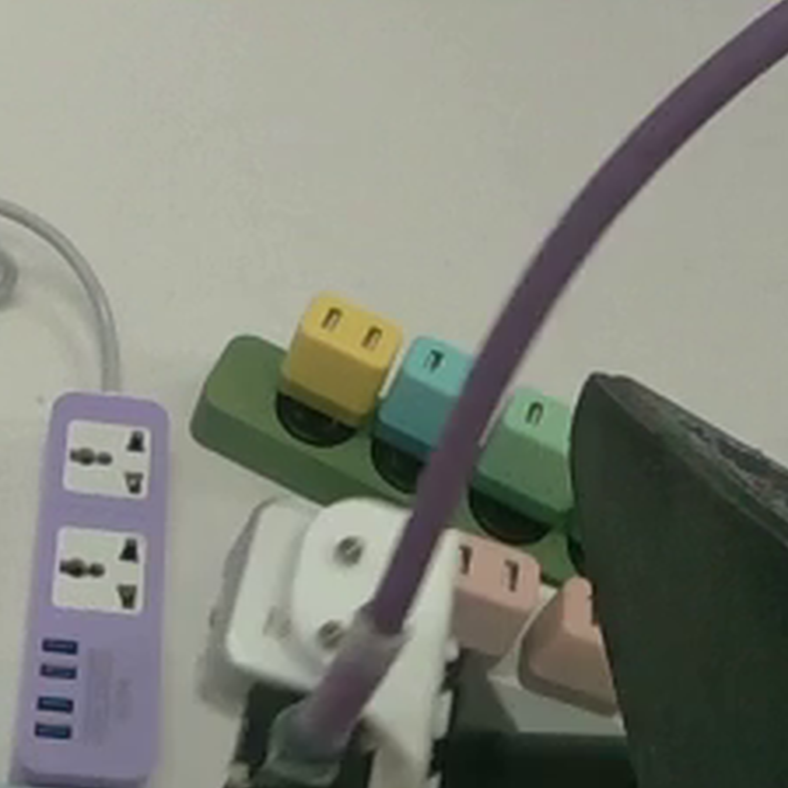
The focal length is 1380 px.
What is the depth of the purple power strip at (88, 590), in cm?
51.0
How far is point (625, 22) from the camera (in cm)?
86.1
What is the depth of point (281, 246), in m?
0.68
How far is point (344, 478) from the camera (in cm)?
56.7
